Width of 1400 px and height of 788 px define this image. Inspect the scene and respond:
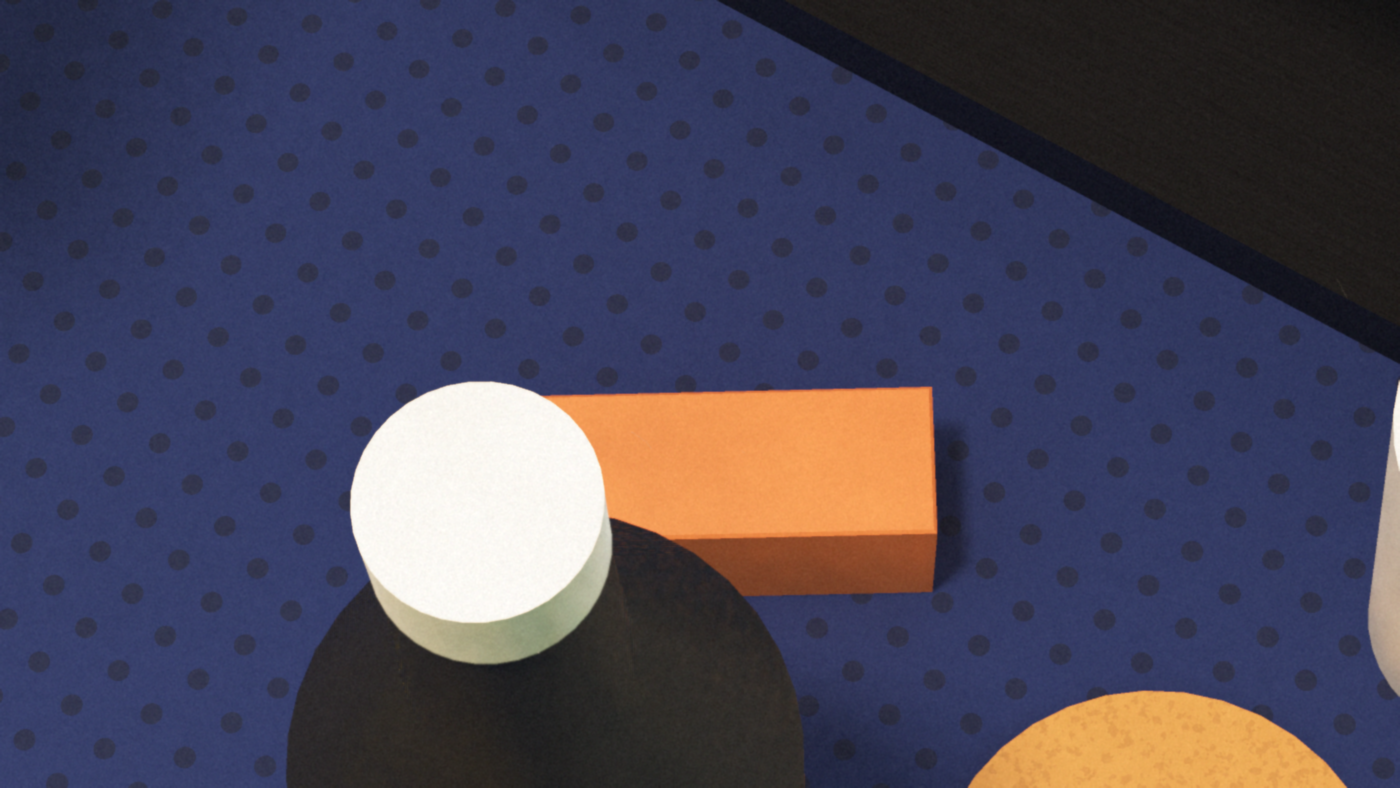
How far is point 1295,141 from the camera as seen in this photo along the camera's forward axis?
77.2cm

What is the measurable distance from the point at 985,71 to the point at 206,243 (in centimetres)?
16.5

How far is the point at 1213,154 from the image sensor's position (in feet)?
2.532

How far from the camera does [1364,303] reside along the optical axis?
2.491ft

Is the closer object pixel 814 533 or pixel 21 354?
pixel 814 533

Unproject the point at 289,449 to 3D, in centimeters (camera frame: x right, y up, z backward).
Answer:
(-8.3, -1.1, -77.4)

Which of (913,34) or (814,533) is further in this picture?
(913,34)

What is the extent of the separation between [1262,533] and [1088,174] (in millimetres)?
81

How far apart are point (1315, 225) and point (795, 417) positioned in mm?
117

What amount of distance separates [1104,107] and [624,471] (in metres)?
0.130

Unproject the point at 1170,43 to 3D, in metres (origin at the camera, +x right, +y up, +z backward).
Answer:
(0.096, 0.072, -0.781)

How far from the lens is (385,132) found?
798 mm

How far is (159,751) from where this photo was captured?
752mm

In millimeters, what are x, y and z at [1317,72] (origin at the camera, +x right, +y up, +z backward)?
(126, 66, -777)

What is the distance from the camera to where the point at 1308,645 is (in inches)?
29.64

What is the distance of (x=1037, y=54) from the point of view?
78.1 centimetres

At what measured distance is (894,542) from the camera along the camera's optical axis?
2.391ft

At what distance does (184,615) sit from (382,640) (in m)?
0.249

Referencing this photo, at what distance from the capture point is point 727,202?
0.790 m
